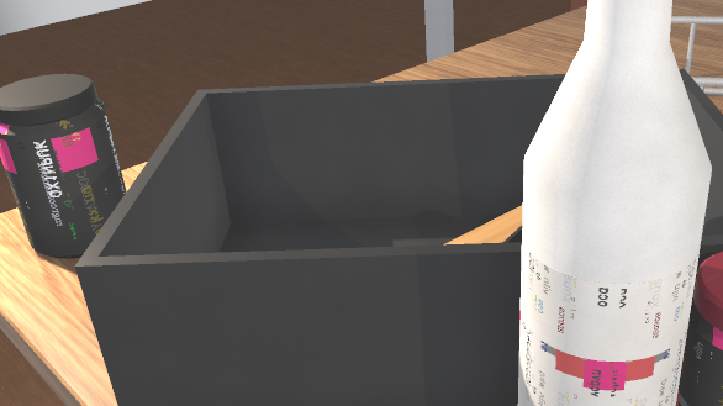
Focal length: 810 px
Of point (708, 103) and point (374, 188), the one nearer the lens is point (708, 103).
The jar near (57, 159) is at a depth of 62.6 centimetres.
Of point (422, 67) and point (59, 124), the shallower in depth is point (59, 124).
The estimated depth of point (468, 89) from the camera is 62.4 centimetres.
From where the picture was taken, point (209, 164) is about 64.0 centimetres away.
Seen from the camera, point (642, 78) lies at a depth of 29.4 centimetres.
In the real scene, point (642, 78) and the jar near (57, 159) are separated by 47.0 centimetres, point to point.
